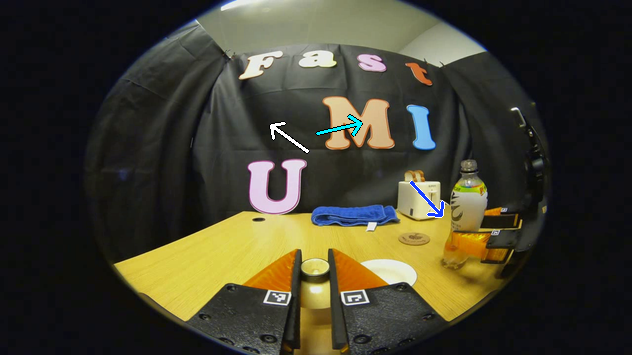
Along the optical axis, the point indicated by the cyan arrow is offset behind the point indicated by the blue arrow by 218 mm.
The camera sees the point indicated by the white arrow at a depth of 749 mm.
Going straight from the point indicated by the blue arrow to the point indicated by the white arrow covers 950 mm.
